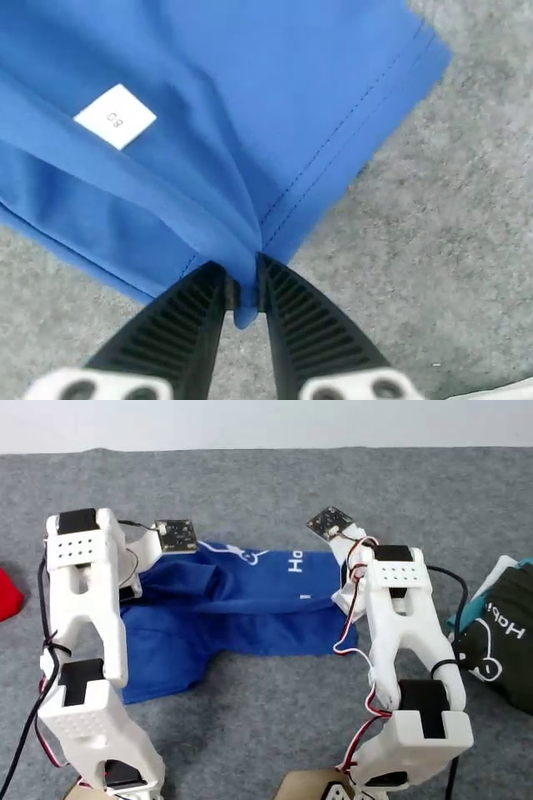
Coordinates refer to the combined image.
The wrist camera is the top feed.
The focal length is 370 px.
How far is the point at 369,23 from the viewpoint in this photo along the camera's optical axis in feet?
0.451

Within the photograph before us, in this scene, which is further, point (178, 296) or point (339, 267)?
point (339, 267)

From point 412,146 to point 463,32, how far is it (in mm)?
48

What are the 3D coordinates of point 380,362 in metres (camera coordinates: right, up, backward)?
(0.023, -0.035, -0.082)

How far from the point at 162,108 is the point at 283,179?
52 mm

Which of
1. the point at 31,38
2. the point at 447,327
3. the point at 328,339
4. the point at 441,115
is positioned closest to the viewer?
the point at 328,339

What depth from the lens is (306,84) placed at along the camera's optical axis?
0.462 feet

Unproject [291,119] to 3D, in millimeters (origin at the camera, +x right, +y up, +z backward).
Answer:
(6, 31, -143)

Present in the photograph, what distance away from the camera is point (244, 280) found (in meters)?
0.129

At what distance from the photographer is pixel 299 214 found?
15.2 cm

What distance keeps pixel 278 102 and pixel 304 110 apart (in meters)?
0.010

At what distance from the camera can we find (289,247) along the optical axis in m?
0.158

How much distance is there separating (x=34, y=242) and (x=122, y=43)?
86mm

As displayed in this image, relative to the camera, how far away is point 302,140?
0.145 meters

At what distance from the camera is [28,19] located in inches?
4.95

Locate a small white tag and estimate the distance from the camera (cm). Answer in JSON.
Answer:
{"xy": [115, 116], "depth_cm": 13.3}

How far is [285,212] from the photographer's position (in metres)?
0.151

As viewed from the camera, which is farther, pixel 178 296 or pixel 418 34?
pixel 418 34
